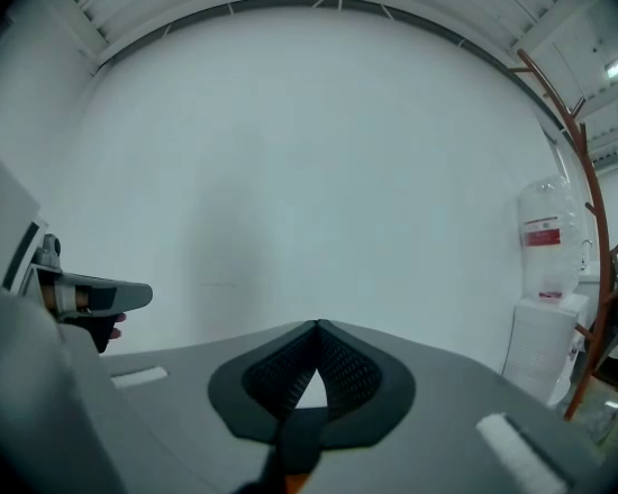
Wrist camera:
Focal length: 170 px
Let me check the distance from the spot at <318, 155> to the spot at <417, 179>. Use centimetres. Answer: 29.5 centimeters.
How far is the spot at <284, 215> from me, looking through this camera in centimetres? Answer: 40.9 centimeters.
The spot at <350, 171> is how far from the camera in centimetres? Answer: 41.6 centimeters.
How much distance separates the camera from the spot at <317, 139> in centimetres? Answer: 42.1 centimeters.
